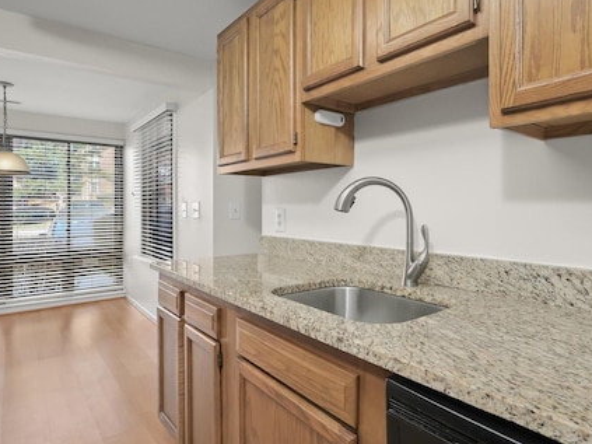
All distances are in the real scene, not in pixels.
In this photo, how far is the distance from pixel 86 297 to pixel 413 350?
17.0ft

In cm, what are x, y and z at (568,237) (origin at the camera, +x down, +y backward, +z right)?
(4, -106, 77)

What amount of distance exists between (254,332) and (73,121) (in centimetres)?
475

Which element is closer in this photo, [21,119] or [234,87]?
[234,87]

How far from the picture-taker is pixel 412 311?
1263 mm

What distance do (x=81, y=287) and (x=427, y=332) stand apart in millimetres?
5161

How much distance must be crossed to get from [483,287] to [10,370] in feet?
11.1

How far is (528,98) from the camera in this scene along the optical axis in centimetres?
82

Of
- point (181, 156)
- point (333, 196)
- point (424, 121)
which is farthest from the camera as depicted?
point (181, 156)

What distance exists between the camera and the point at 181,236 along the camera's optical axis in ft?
12.4

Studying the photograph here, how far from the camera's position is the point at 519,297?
1.13m

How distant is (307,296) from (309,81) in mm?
815

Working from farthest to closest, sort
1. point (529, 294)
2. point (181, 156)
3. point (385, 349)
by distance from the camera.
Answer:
1. point (181, 156)
2. point (529, 294)
3. point (385, 349)

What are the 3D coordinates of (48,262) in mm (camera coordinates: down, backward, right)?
(473, -4834, -2940)

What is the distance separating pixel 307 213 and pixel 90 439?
1623 millimetres

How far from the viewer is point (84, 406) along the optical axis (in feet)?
8.08

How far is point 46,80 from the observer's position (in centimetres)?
345

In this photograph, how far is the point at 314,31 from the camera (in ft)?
4.76

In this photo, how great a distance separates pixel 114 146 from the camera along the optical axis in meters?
5.17

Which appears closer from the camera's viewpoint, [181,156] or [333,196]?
[333,196]

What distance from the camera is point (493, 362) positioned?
687 millimetres

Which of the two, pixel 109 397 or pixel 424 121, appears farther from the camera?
pixel 109 397

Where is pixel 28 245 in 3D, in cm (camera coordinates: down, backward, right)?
(27, -474, -311)
